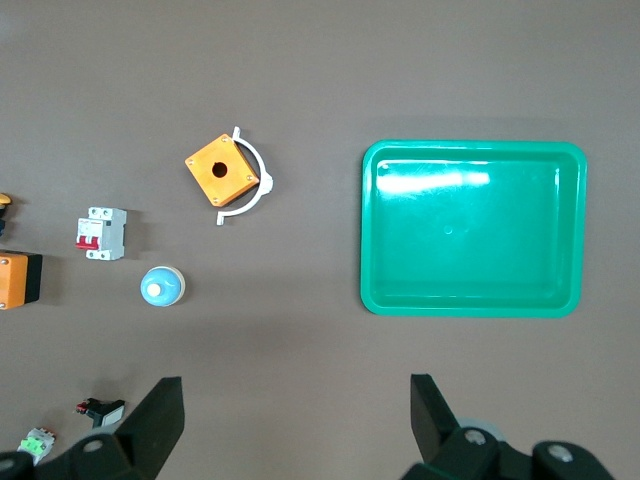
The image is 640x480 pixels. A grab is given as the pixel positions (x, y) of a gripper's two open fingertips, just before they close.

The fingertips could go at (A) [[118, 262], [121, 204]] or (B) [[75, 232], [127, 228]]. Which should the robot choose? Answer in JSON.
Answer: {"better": "B", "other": "slips"}

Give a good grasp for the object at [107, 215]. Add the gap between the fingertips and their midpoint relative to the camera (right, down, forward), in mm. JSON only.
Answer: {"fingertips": [[97, 203], [106, 262]], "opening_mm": 90, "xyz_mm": [-331, -12, 578]}

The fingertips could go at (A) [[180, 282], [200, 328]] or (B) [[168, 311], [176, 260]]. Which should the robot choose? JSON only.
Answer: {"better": "B", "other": "finger_hits_object"}

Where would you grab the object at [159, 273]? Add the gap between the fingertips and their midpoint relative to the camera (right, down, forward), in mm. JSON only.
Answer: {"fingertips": [[156, 261], [176, 308]], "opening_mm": 80, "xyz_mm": [-246, 68, 608]}

